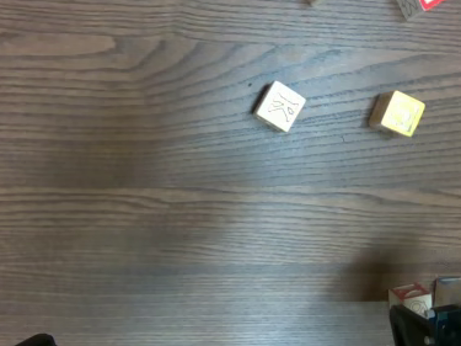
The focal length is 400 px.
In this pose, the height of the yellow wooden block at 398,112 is 31 mm.
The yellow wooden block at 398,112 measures 38 mm across.
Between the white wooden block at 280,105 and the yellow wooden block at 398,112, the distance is 98 mm.
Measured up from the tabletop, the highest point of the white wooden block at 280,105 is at 31 mm.
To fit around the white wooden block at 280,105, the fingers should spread 29 mm.
